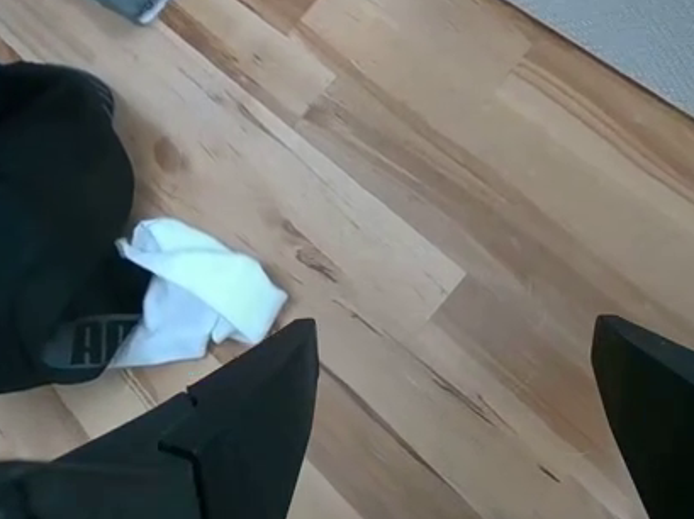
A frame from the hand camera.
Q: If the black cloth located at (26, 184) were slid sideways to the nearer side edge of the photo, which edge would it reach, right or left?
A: left
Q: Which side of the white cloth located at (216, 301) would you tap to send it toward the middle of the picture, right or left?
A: left
